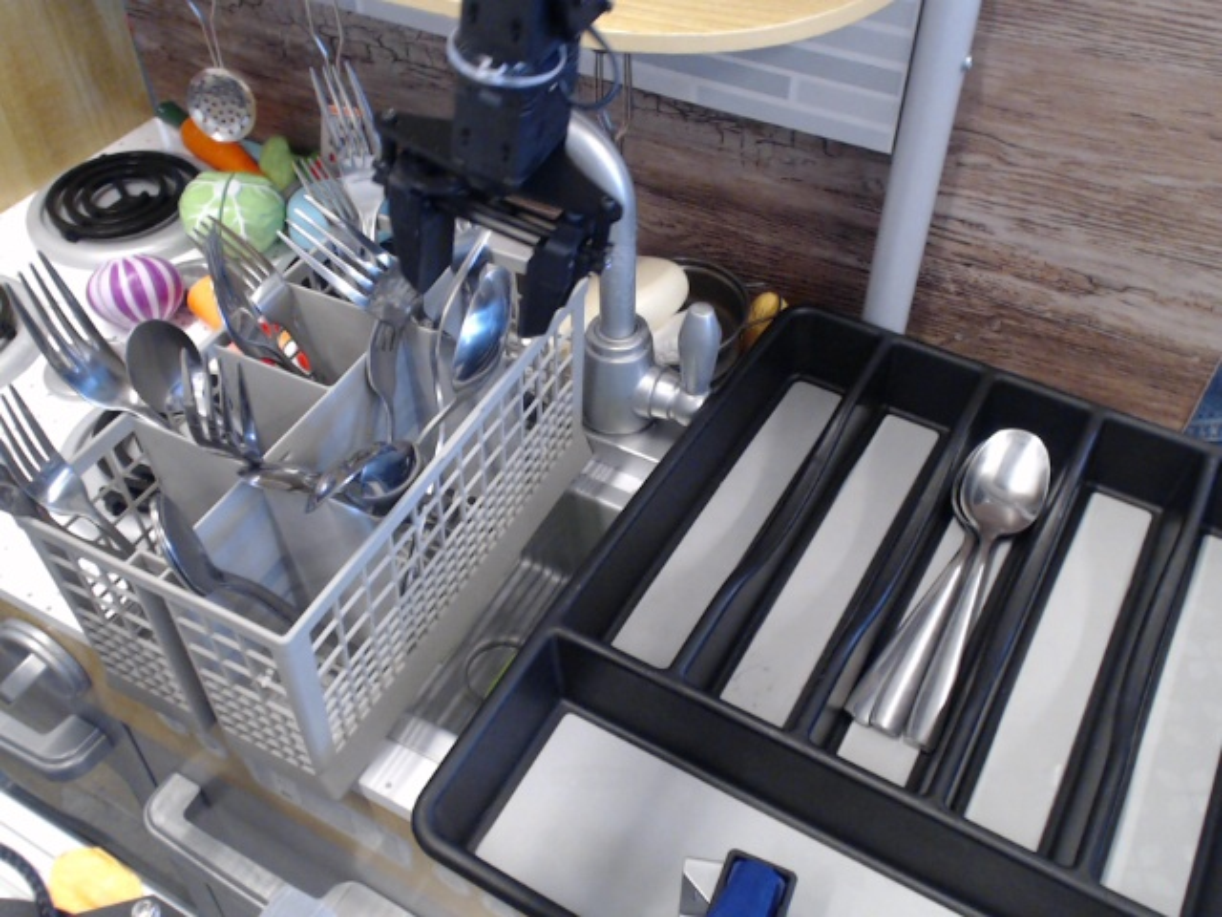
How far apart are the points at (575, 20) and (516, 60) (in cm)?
2.4
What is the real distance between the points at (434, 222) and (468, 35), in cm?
9.4
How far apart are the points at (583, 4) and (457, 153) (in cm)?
7.2
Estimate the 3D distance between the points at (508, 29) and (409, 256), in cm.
11.4
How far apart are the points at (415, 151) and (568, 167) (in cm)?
6.1
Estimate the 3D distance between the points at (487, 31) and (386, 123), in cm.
7.1
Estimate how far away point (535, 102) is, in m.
0.406
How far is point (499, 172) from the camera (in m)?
0.423
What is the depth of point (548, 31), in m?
0.390
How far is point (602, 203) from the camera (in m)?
0.428
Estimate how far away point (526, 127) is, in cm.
40.7
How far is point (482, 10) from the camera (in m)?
0.382
